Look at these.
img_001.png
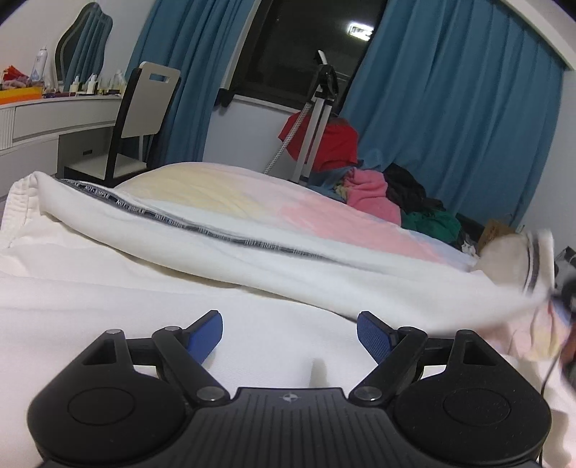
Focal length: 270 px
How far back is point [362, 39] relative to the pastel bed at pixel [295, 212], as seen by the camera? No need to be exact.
0.8 metres
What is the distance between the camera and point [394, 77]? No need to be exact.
1.3 metres
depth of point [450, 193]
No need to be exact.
1.6 metres
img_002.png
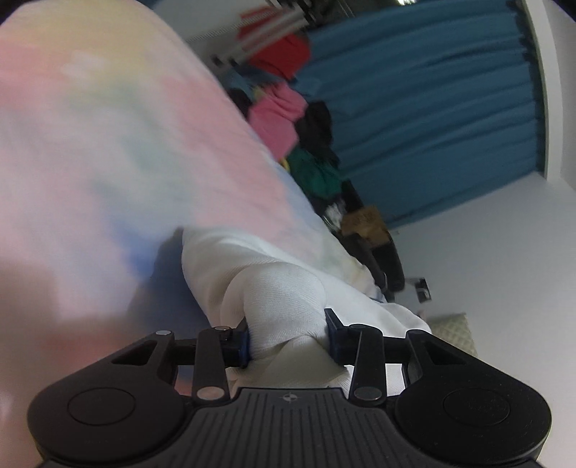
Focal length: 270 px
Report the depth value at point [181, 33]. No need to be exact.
1.0 metres
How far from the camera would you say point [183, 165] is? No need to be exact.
0.4 metres
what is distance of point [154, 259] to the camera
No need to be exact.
0.3 metres
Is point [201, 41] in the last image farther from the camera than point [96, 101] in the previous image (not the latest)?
yes
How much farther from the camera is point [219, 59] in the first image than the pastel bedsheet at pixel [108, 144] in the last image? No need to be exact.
1.1 metres
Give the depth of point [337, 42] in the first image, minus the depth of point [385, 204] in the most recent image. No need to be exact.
-0.5 metres
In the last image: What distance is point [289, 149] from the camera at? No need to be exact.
1.2 metres
